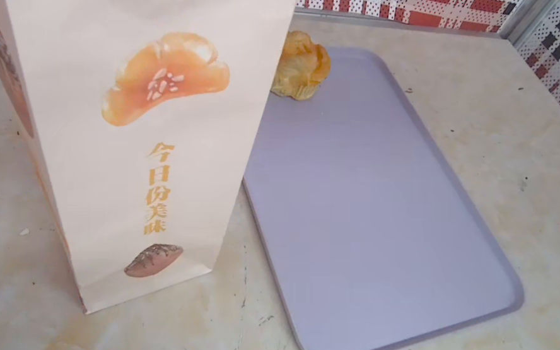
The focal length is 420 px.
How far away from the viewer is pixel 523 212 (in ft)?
1.791

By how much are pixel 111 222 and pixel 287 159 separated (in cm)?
25.4

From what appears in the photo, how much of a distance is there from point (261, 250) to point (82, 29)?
0.282 m

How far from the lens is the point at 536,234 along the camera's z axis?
0.529m

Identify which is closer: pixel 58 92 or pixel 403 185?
pixel 58 92

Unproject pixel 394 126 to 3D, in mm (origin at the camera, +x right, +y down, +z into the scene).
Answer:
(146, -57, 559)

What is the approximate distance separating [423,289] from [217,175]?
0.267 meters

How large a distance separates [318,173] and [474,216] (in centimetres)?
19.0

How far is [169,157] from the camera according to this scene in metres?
0.227

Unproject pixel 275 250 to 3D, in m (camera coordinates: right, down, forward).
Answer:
(-0.004, 0.067, 0.401)

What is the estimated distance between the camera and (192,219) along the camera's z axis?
0.950 ft

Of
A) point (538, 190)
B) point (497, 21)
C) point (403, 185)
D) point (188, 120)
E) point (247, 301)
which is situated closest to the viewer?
point (188, 120)

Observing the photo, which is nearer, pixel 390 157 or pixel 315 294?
pixel 315 294

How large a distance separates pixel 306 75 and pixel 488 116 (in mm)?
309

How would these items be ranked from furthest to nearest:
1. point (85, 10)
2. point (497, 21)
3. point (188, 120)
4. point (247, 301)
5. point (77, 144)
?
point (497, 21) > point (247, 301) > point (188, 120) > point (77, 144) > point (85, 10)

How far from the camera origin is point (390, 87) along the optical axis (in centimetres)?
60.6

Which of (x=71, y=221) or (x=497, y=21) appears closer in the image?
(x=71, y=221)

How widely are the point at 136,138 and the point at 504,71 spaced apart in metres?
0.714

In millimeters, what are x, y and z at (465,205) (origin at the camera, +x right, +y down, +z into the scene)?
(217, 34, 512)

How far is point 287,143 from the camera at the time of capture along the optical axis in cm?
48.6

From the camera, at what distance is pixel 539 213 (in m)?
0.553

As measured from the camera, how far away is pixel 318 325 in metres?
0.370

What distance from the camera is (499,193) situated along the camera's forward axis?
1.809 feet
